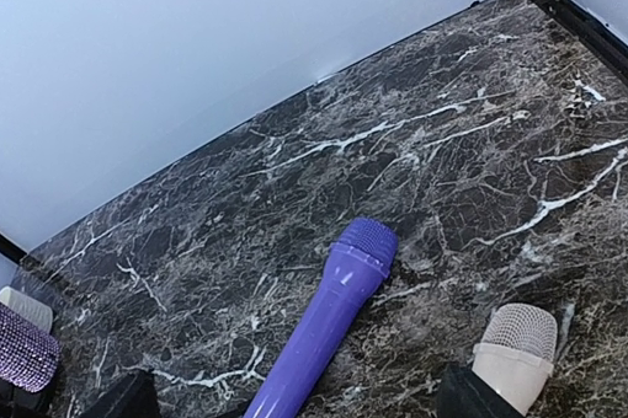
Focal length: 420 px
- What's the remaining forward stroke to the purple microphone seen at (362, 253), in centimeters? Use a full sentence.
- The remaining forward travel before the fingers are even with the purple microphone seen at (362, 253) is 18.0 cm.
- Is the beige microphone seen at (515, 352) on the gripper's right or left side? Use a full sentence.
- From the hand's current position, the beige microphone seen at (515, 352) is to the right.
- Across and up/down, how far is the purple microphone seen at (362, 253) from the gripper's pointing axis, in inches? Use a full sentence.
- To line the gripper up with the purple microphone seen at (362, 253) in its own frame, it should move 1.8 in right and 3.4 in down.
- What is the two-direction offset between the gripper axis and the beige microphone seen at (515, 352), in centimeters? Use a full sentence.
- In the tool frame, pointing the fingers straight at the beige microphone seen at (515, 352) calls for a shift of 11.4 cm right and 7.6 cm down.
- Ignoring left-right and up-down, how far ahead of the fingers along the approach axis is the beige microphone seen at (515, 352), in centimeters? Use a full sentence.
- In the pointing direction, the distance still to close between the jaws and the beige microphone seen at (515, 352) is 7.0 cm.
